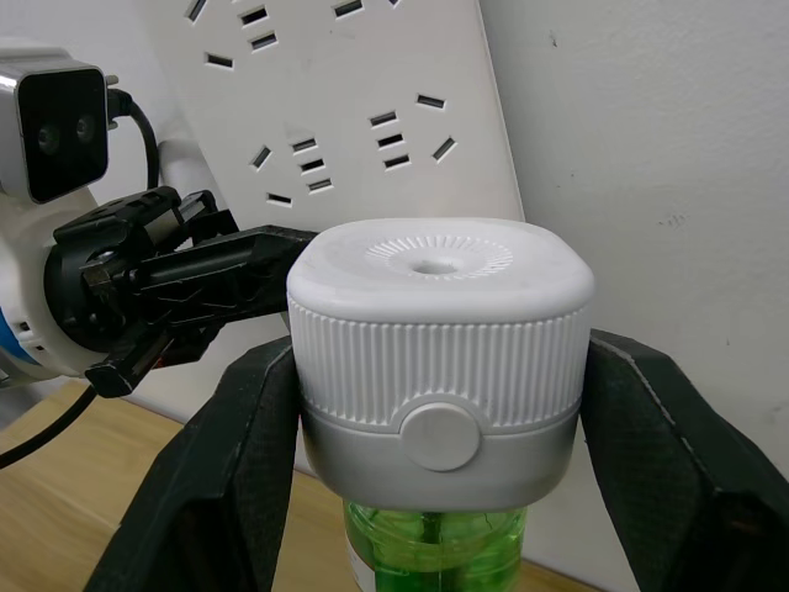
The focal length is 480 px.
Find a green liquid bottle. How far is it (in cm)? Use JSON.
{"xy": [434, 548], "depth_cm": 9.7}
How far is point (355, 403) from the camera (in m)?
0.079
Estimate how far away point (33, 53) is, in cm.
15.0
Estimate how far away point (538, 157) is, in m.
0.165
